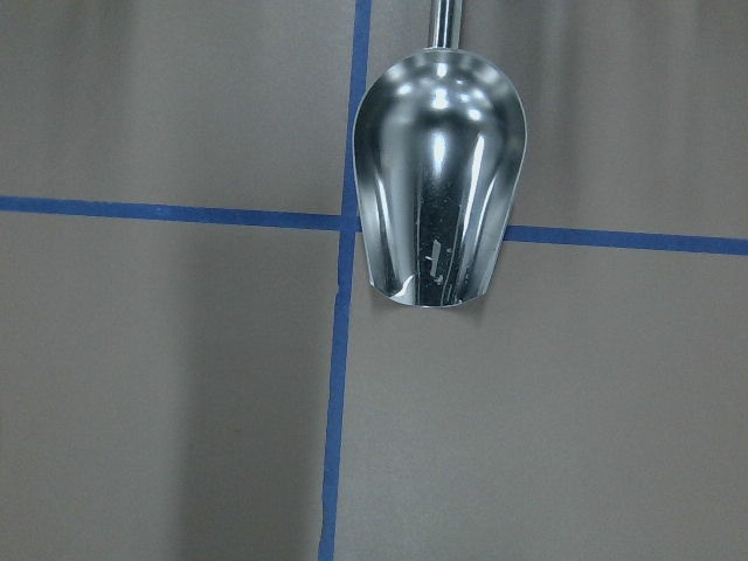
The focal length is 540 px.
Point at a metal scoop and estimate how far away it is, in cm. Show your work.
Pixel: (438, 175)
Edges: (353, 147), (523, 159)
Span in pixels = √((523 − 353)² + (159 − 147)²) = 170 px
True span ≈ 9.7 cm
Distance from the camera = focal length × true span ÷ span in pixels = 540 × 9.7 ÷ 170 = 30.8 cm
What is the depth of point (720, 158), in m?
0.334
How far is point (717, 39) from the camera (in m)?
0.333
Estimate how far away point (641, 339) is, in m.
0.337
